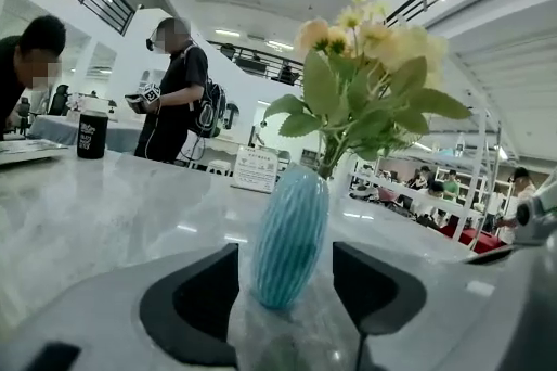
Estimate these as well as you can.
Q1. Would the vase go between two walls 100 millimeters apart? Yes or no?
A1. Yes

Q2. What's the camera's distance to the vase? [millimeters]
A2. 105 millimeters

